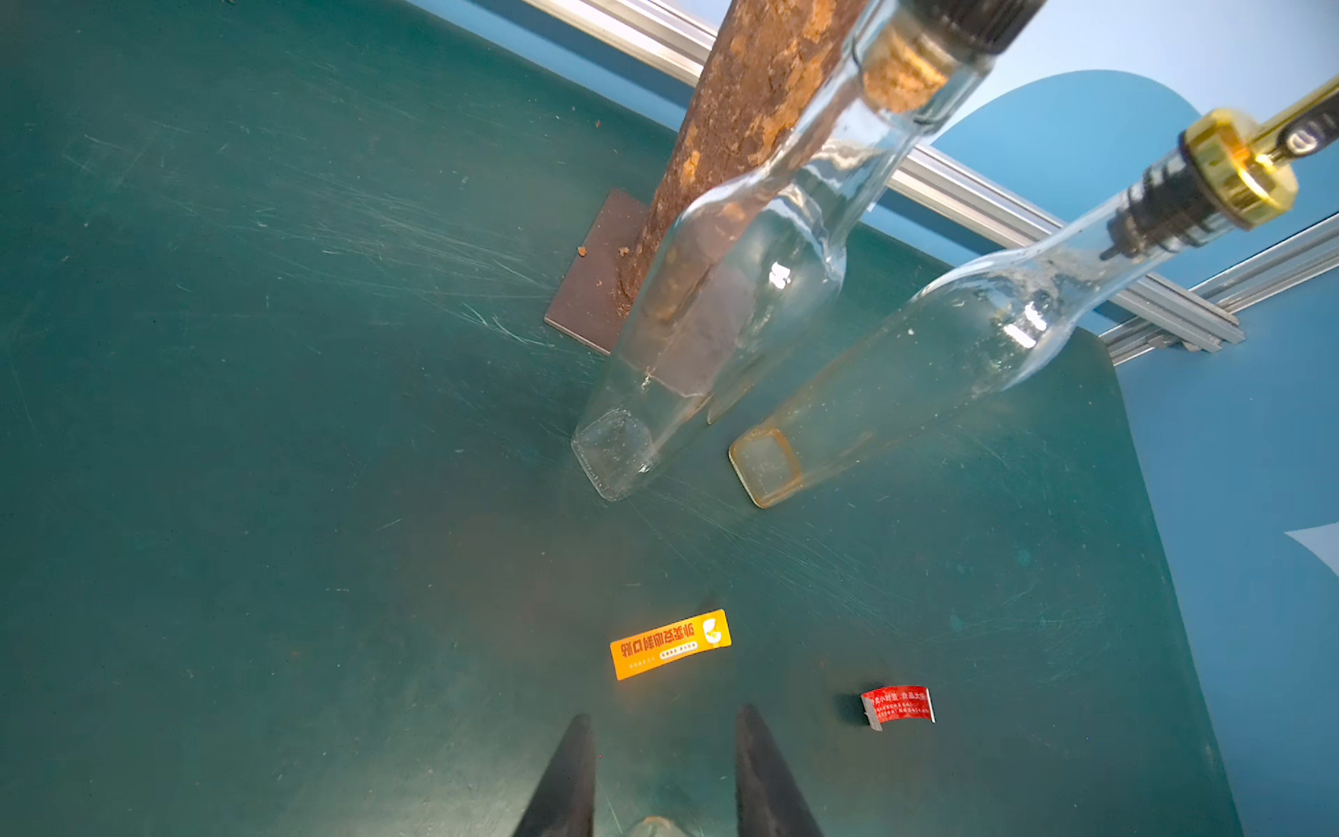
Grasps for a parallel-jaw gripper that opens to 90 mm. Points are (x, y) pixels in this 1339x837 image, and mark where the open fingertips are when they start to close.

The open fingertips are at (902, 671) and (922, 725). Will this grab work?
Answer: Yes

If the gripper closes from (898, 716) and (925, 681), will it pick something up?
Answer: No

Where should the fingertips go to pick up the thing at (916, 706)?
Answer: [[899, 669], [908, 738]]

